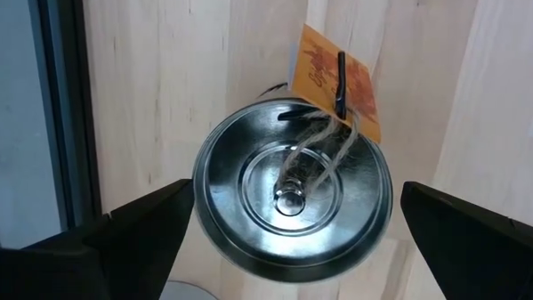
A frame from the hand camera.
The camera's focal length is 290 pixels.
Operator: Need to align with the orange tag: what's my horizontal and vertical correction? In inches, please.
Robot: Right: 0.2 inches; up: 1.7 inches
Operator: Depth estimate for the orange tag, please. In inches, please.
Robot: Approx. 3.5 inches
